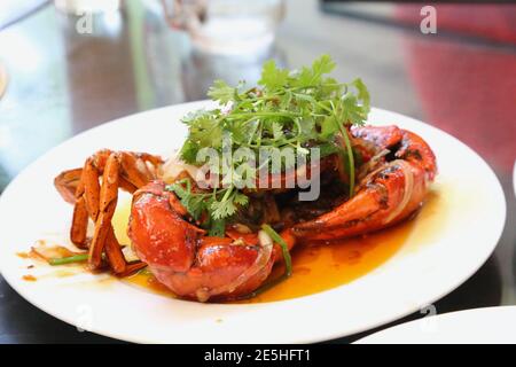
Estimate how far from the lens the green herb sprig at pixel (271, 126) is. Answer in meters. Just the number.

0.660

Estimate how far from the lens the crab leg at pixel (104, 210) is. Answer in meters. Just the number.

0.649

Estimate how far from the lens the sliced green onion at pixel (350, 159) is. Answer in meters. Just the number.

0.677

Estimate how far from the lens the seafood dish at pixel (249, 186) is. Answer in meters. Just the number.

0.642

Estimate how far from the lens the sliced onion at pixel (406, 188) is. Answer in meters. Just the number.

0.673

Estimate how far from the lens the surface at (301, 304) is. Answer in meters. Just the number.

0.597

